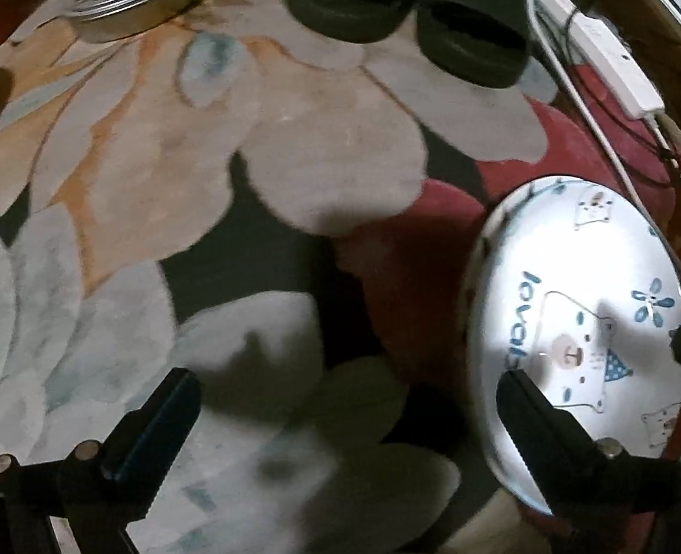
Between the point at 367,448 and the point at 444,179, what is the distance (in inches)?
6.11

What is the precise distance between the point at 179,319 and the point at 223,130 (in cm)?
10.8

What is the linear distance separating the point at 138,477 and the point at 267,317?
0.108 m

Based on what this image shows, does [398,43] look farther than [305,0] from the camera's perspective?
Yes

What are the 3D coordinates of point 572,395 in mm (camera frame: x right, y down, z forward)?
(131, 68, 167)

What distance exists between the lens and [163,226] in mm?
173

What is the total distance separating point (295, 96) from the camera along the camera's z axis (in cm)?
20.2

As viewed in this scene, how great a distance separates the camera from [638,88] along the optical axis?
0.245 m

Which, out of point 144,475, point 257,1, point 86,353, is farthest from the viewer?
point 257,1

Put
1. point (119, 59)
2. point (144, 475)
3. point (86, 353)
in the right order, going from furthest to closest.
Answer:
1. point (119, 59)
2. point (86, 353)
3. point (144, 475)

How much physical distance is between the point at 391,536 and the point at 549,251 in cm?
17.2

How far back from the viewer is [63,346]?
15.0cm

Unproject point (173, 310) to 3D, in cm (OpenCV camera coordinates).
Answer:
(-8.2, 1.7, 16.5)

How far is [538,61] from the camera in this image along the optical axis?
25.3 cm

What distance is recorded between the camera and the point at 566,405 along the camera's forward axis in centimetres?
16.5

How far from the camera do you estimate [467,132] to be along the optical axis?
0.215m

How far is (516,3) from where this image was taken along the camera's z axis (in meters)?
0.212

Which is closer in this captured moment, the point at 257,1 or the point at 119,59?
the point at 119,59

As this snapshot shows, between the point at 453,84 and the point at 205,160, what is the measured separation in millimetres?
175

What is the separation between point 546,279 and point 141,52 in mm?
302

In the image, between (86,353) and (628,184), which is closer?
(86,353)

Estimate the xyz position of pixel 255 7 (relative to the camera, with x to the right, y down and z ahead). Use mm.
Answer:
(-67, -204, 216)

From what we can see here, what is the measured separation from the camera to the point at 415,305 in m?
0.184
